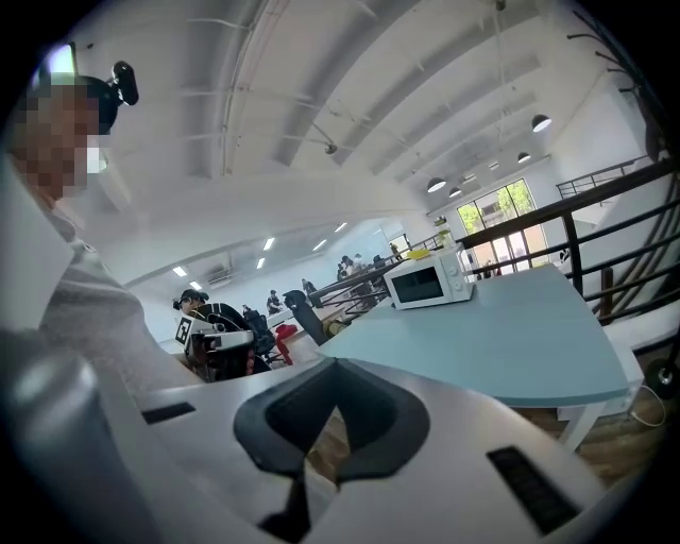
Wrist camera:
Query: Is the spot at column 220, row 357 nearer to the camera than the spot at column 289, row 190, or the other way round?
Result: spot at column 220, row 357
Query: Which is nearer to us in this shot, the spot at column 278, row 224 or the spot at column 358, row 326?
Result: spot at column 358, row 326
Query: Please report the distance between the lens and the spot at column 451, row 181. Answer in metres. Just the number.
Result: 5.36
